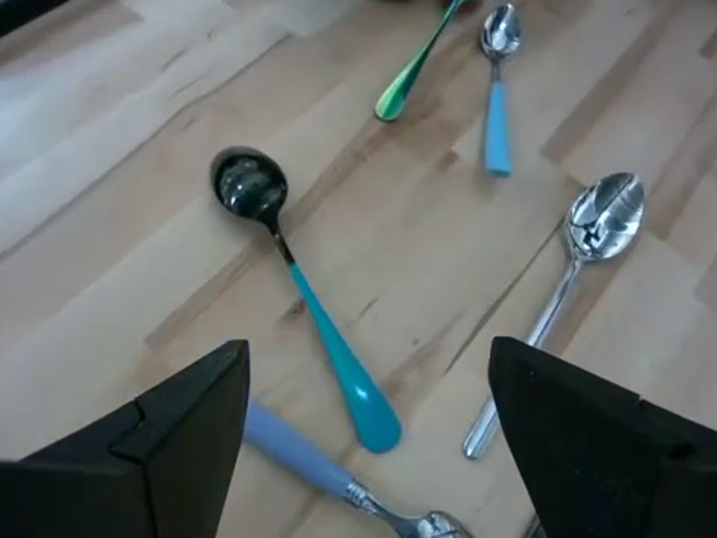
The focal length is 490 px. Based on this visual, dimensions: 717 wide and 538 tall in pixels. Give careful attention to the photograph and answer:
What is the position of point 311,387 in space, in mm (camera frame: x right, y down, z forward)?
(-25, 62, 252)

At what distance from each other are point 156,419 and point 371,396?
0.621 ft

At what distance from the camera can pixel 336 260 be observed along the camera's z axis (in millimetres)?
283

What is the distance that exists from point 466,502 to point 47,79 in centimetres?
35.5

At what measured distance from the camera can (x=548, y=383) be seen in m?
0.084

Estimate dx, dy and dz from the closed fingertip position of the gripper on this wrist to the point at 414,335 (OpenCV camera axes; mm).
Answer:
(28, 17, 163)

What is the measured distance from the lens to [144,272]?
261 millimetres

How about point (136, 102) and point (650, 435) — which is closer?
point (650, 435)

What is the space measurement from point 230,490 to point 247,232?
5.46 inches

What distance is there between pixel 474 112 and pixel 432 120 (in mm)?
32

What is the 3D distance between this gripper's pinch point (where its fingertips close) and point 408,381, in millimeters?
159

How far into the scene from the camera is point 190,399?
0.240ft

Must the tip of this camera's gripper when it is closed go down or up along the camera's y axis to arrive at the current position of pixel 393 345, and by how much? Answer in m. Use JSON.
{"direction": "down", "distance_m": 0.022}

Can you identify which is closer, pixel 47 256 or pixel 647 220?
pixel 47 256

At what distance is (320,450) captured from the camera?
0.231 m

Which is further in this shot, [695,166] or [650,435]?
[695,166]

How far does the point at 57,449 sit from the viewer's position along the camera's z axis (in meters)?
0.059

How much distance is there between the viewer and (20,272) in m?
0.250

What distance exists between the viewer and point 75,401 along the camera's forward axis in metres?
0.230

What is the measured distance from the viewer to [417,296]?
0.925 ft

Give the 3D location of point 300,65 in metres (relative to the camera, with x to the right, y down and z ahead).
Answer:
(-0.041, -0.143, 0.338)

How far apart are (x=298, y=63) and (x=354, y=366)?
0.711 feet

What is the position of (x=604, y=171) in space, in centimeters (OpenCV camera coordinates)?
(16.8, -6.7, 34.2)

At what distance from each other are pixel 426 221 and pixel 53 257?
0.217m

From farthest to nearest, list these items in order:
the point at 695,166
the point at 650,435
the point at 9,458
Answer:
1. the point at 695,166
2. the point at 9,458
3. the point at 650,435

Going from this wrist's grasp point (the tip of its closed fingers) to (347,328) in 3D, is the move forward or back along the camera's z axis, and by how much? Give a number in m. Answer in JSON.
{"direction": "forward", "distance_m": 0.158}

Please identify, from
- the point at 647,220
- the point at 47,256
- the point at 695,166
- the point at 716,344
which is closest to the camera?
the point at 47,256
